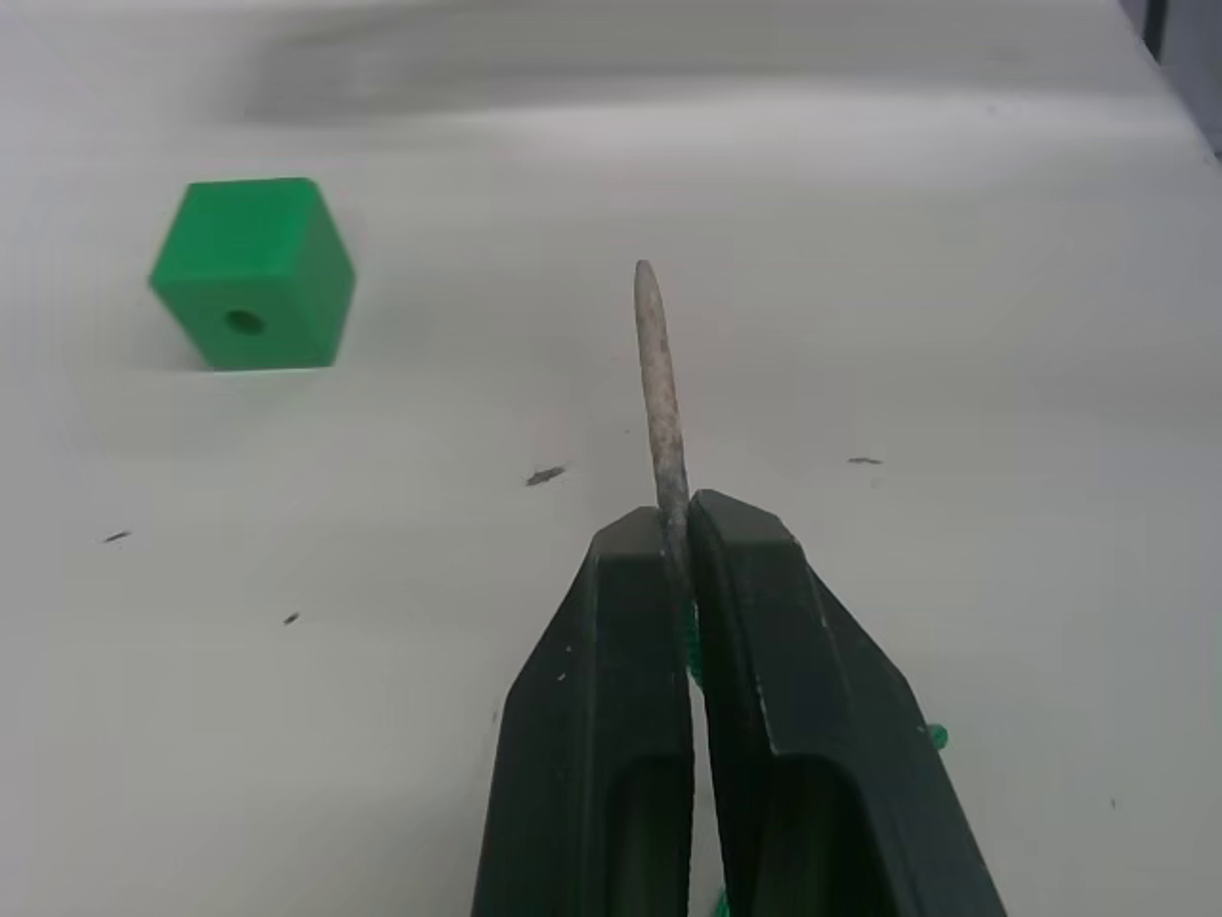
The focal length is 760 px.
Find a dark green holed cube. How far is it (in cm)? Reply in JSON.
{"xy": [254, 268], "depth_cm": 14.4}
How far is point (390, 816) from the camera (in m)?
0.113
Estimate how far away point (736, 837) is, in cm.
6.8
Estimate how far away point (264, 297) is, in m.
0.148
